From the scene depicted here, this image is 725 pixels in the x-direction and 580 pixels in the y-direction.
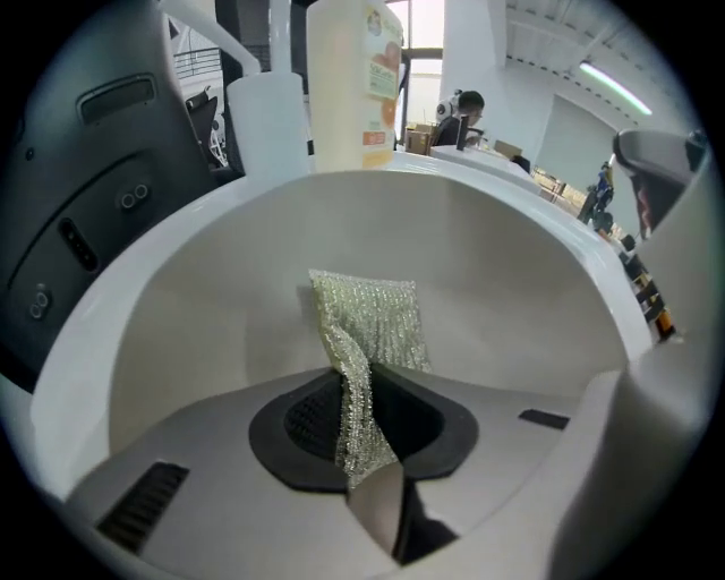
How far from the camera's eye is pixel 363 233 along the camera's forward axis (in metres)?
0.14

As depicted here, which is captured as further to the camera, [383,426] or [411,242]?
[411,242]

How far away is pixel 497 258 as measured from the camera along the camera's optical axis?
124 mm

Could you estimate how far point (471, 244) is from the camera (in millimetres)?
134

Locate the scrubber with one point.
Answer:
(367, 341)

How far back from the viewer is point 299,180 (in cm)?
10.9

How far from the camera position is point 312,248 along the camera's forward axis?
124 millimetres

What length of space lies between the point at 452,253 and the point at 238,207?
17.1cm

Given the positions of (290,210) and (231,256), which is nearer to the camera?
(231,256)

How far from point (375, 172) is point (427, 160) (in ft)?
0.66

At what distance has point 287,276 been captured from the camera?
4.60 inches

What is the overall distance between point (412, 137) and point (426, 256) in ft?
14.17

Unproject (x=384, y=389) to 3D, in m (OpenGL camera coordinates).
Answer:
(0.014, -0.059, -0.087)

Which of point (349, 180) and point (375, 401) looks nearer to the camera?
point (375, 401)

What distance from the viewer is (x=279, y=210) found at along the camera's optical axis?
0.10 metres

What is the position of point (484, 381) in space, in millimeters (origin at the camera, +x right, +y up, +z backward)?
(107, -83, -117)

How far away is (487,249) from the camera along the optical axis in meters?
0.13

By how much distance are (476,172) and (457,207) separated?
17.3 centimetres
